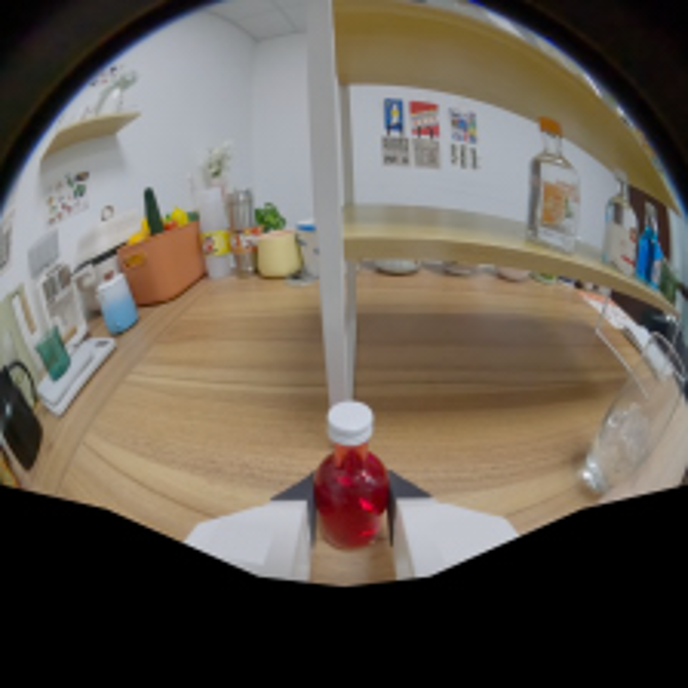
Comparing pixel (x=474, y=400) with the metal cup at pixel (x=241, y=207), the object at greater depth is the metal cup at pixel (x=241, y=207).
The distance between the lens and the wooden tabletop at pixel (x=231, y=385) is 27 centimetres.
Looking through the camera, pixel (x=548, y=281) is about 51 centimetres away.
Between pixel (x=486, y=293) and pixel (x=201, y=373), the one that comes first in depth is pixel (x=201, y=373).
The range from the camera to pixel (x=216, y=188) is 47 centimetres.
